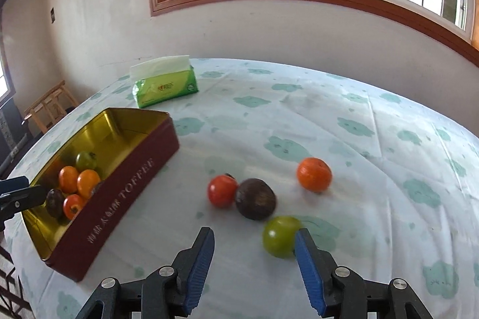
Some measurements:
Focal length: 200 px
The physical width of the red tomato @ (223, 186) comes out to 28 millimetres.
The red tomato @ (223, 186) and the small orange fruit @ (314, 174) sit about 89 millimetres from each other.
